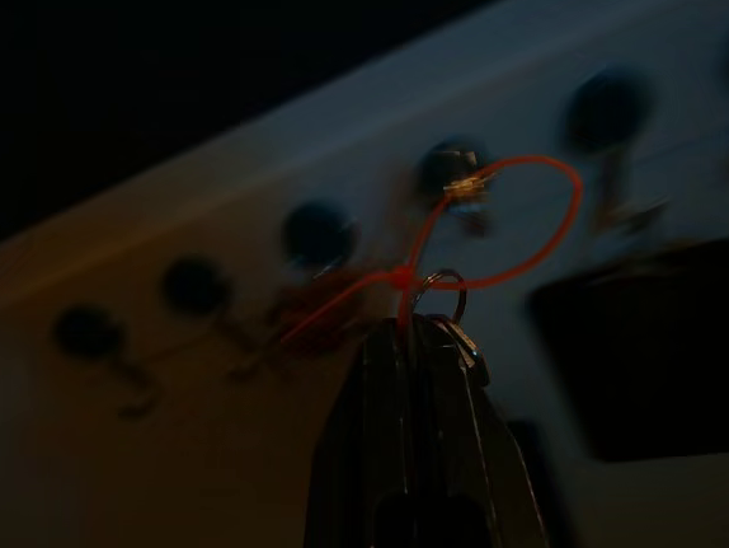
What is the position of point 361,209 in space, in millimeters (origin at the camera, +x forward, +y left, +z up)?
(148, 1, 19)

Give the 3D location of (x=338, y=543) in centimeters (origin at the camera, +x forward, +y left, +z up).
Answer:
(6.3, 0.3, -3.4)

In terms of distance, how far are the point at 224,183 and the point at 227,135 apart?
0.046ft

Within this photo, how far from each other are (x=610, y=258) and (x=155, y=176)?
0.449 feet

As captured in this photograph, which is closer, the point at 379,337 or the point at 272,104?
the point at 379,337

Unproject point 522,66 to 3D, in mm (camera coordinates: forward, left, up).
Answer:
(131, -41, 54)

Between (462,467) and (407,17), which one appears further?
(407,17)

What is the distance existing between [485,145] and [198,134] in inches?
3.10

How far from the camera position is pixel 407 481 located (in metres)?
0.069

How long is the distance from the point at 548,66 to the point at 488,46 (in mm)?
17

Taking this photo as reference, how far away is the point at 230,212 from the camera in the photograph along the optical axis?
14.9cm

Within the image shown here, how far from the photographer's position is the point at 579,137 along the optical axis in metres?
0.138

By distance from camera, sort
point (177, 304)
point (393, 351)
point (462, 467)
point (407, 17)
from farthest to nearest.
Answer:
1. point (177, 304)
2. point (407, 17)
3. point (393, 351)
4. point (462, 467)

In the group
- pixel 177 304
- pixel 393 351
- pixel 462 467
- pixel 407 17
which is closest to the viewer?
pixel 462 467

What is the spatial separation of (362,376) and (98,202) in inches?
4.17

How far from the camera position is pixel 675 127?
136mm

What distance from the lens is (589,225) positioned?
149mm

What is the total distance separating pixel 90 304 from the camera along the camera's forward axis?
0.527ft

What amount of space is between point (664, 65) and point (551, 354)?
0.094 m

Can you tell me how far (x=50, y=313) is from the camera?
162mm

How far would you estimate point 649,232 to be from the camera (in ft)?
0.491

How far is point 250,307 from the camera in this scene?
0.528 ft

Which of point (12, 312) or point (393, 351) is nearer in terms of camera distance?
point (393, 351)
